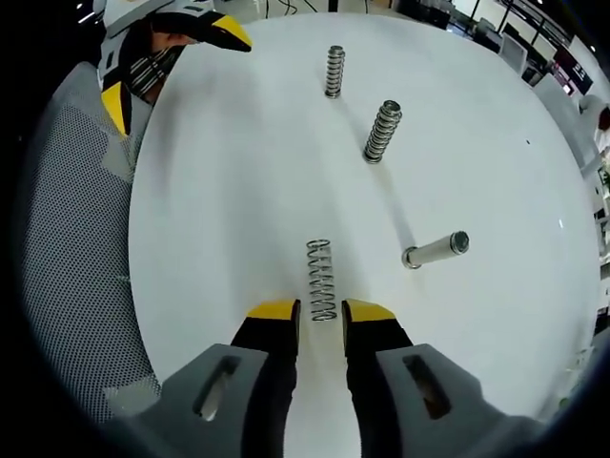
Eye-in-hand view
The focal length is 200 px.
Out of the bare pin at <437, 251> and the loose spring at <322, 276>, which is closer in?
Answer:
The bare pin, by the look of it.
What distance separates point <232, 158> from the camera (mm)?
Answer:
Roughly 159 millimeters from the viewpoint.
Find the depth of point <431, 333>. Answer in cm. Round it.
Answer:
About 11 centimeters.
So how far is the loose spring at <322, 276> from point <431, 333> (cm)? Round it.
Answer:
Just about 9 centimeters.
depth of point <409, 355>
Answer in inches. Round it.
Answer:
Approximately 2 inches.
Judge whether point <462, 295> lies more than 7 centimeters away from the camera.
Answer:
Yep.
